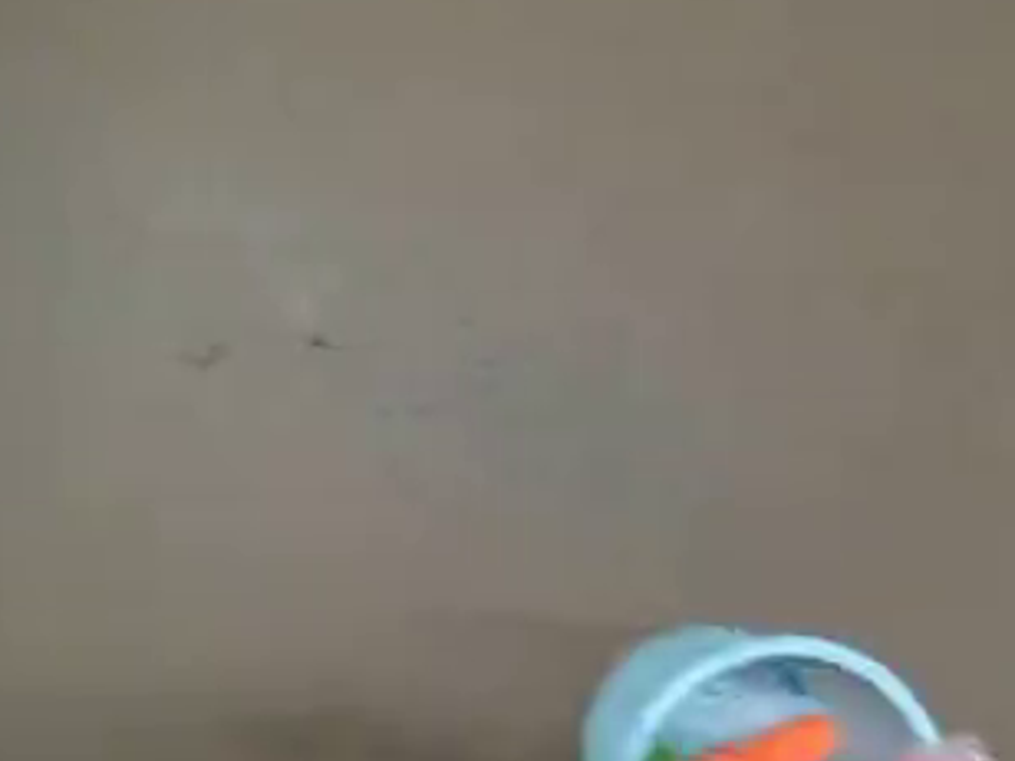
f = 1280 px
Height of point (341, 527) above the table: 0.0 centimeters
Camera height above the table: 41.1 centimeters
